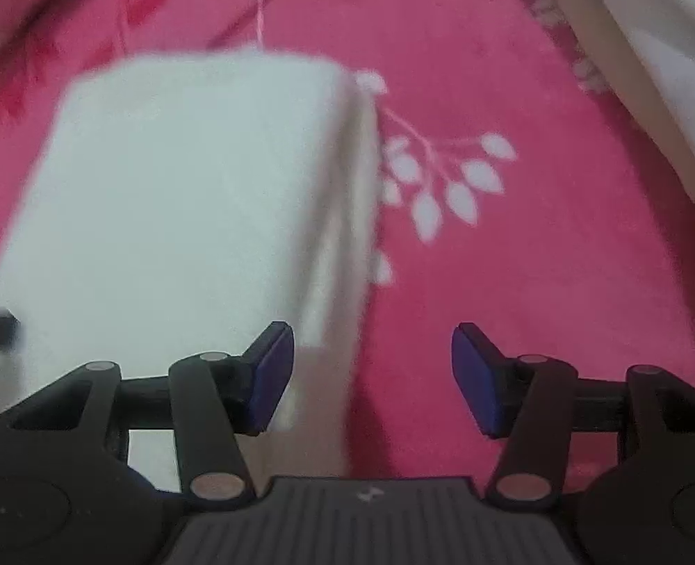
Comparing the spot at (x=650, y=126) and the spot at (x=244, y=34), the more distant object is the spot at (x=244, y=34).
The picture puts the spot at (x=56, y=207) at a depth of 252 mm.
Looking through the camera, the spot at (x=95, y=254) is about 223 mm away.
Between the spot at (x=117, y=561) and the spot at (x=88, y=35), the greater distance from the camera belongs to the spot at (x=88, y=35).
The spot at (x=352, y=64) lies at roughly 280 mm from the camera.
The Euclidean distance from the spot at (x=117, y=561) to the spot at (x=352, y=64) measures 282 mm.
